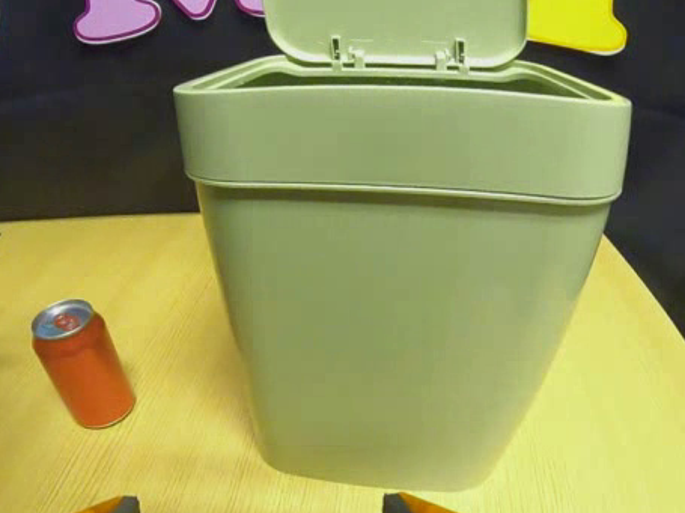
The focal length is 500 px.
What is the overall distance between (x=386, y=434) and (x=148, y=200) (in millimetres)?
562

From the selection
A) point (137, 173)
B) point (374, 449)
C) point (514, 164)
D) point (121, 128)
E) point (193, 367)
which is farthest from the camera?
point (137, 173)

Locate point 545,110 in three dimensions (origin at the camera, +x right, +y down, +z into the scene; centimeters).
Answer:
(7.4, -6.0, 15.6)

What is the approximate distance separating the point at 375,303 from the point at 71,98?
554mm

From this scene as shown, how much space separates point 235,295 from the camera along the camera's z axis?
0.23m

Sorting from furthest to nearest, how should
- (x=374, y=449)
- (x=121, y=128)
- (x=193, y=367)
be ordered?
1. (x=121, y=128)
2. (x=193, y=367)
3. (x=374, y=449)

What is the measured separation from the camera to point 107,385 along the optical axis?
343 millimetres

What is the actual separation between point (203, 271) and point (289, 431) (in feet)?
1.14

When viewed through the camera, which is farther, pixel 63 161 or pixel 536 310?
pixel 63 161

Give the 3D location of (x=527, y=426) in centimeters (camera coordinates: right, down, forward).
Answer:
(15.2, 14.5, 34.3)

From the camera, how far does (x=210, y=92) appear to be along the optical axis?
0.17 meters

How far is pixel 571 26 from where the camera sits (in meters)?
0.45

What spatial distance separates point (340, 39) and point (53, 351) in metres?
0.33

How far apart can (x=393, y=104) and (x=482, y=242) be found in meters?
0.07

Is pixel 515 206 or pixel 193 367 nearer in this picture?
pixel 515 206

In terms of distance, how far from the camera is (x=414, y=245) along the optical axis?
196mm

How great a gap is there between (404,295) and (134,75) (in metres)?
0.50

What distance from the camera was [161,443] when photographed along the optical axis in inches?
13.59

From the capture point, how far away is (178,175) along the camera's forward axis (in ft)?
2.13

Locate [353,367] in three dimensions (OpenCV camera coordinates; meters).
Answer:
(0.006, 0.064, 0.241)

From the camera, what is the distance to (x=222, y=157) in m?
0.19

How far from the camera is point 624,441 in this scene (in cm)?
32.0

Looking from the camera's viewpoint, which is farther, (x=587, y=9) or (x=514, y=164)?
(x=587, y=9)
